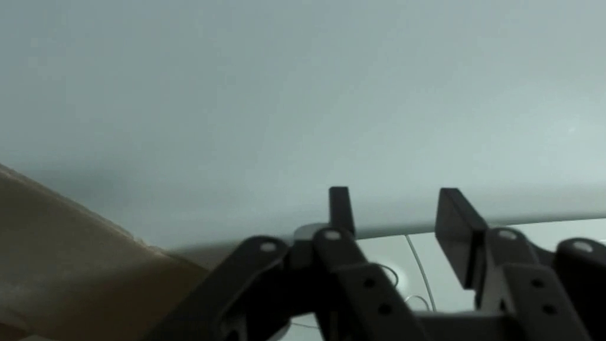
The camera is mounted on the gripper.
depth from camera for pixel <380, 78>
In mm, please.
Looks like 199 millimeters.
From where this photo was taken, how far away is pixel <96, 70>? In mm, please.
167 millimeters or so.
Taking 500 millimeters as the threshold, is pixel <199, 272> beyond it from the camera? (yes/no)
no
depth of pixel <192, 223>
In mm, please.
Around 244 millimeters.
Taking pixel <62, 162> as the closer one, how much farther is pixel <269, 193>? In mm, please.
44 millimeters, approximately.
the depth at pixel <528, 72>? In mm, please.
Depth: 217 millimeters.
